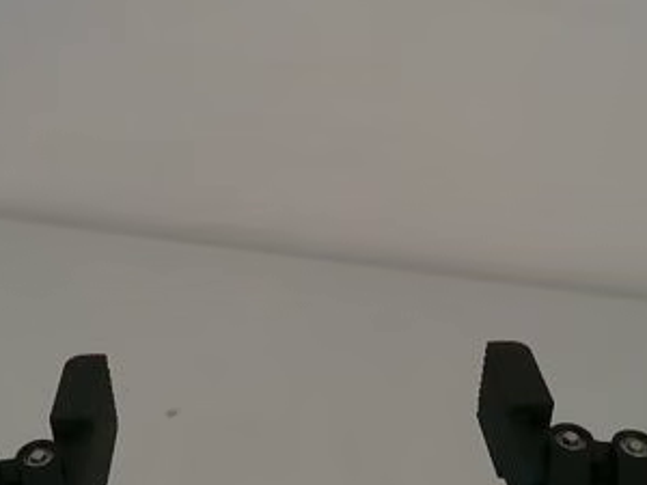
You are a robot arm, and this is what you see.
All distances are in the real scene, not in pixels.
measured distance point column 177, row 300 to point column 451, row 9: 19.3 cm
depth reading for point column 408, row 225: 45.7 cm
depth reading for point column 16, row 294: 42.5 cm
